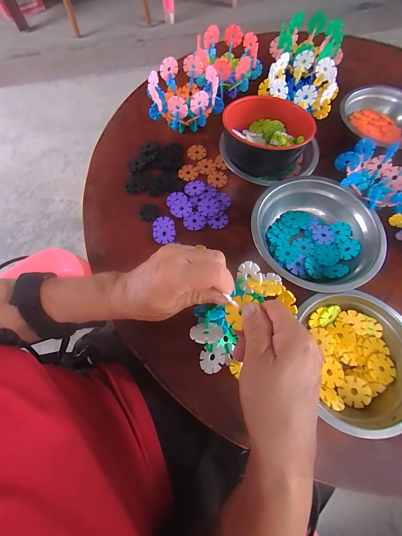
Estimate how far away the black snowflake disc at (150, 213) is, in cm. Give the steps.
Edges: (139, 212), (160, 212)
Physical size ≈ 3.3 cm
Size in pixels = 160 - 139 = 21 px
Focal length ≈ 240 px
Depth = focal length · physical size / size in pixels = 240 · 3.3 / 21 = 37.7 cm
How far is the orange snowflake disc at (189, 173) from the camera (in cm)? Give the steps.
Edges: (177, 173), (198, 173)
Physical size ≈ 3.4 cm
Size in pixels = 198 - 177 = 21 px
Depth = focal length · physical size / size in pixels = 240 · 3.4 / 21 = 38.9 cm
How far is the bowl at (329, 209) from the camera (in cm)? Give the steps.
Edges: (251, 234), (385, 234)
Physical size ≈ 18.3 cm
Size in pixels = 385 - 251 = 134 px
Depth = focal length · physical size / size in pixels = 240 · 18.3 / 134 = 32.8 cm
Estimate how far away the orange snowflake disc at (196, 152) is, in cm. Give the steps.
Edges: (187, 152), (206, 152)
Physical size ≈ 3.4 cm
Size in pixels = 206 - 187 = 19 px
Depth = focal length · physical size / size in pixels = 240 · 3.4 / 19 = 42.9 cm
